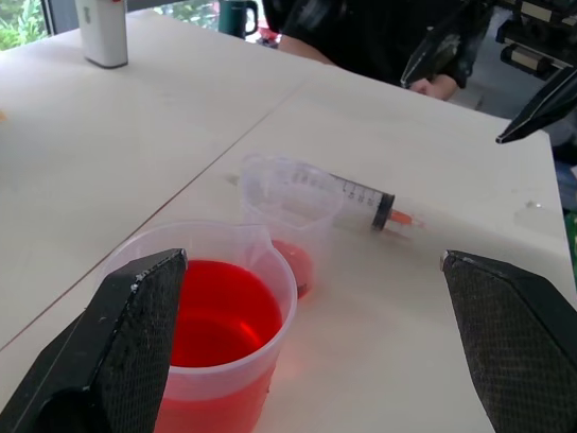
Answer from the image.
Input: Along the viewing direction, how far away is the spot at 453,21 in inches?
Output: About 11.1 inches
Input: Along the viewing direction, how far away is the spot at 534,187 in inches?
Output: About 21.3 inches
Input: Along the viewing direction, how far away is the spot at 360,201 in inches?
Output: About 15.8 inches
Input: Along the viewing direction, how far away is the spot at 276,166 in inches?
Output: About 13.7 inches
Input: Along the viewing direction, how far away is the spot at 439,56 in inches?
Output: About 11.4 inches
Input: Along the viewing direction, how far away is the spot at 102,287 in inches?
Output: About 2.9 inches
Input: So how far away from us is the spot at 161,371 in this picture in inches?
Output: About 3.2 inches
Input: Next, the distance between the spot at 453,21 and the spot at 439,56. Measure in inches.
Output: About 0.9 inches
